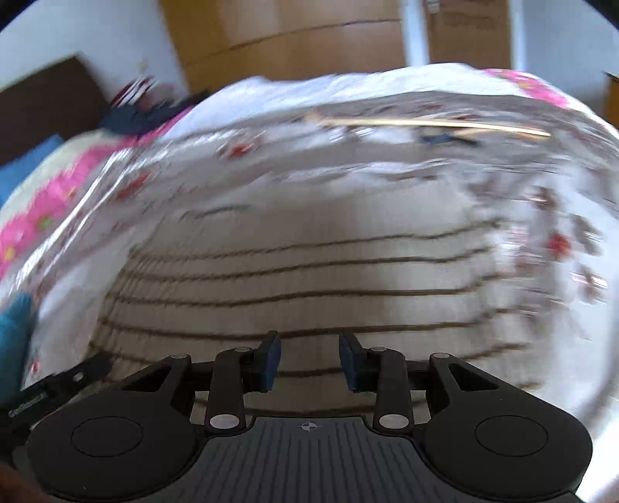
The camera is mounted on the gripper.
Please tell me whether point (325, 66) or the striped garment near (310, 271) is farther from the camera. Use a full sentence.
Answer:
Looking at point (325, 66) and the striped garment near (310, 271), the one further back is point (325, 66).
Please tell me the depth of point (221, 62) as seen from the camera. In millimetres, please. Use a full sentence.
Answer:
The estimated depth of point (221, 62) from the camera is 1649mm.
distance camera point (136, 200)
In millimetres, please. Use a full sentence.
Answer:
In camera coordinates, point (136, 200) has a depth of 476mm.
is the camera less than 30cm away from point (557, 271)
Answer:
yes
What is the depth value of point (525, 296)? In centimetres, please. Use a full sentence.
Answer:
Point (525, 296) sits 18.3cm from the camera.
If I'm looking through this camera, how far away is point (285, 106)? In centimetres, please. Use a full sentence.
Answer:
The distance between the lens and point (285, 106) is 67.7cm.
